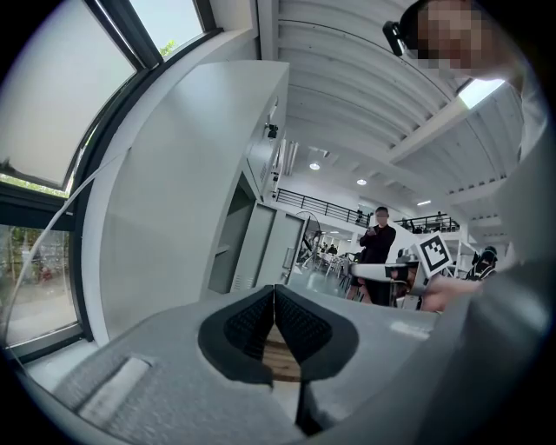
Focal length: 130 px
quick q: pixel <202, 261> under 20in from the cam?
Yes.
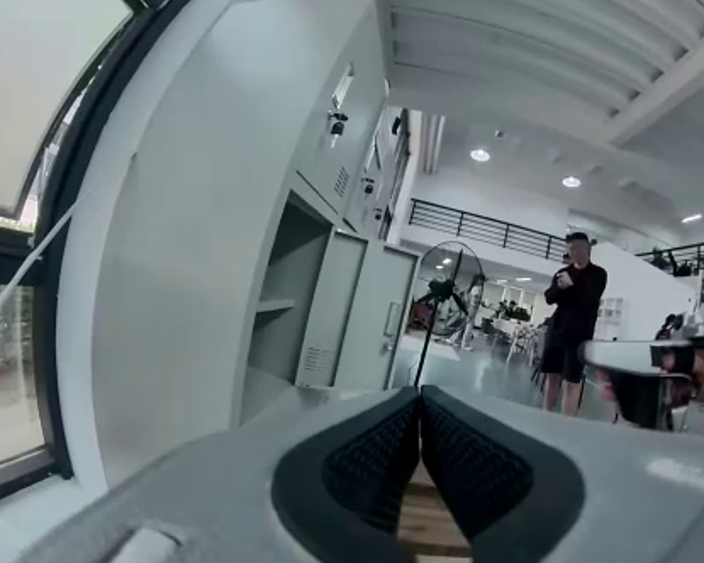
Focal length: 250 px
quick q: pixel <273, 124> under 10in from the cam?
No.
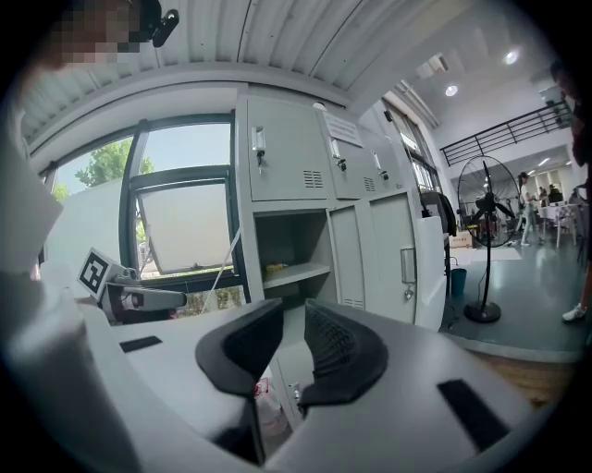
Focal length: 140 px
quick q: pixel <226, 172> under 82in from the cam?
Yes.
